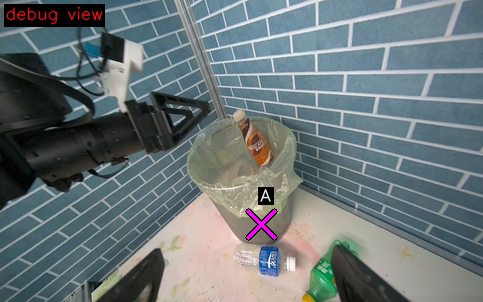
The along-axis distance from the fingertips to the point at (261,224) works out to 27.3 cm.
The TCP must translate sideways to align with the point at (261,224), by 4.6 cm right.
